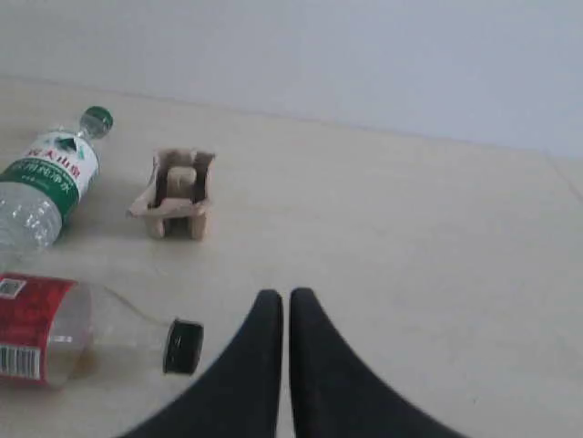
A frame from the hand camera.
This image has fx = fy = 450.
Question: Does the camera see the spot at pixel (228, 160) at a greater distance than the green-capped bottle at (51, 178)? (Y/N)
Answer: Y

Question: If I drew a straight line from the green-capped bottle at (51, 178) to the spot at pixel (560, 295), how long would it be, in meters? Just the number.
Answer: 0.466

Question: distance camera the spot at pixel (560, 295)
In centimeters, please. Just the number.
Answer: 42.3

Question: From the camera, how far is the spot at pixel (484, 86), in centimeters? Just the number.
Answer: 62.7

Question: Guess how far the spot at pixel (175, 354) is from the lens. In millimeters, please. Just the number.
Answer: 281

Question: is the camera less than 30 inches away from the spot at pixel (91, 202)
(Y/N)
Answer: Y

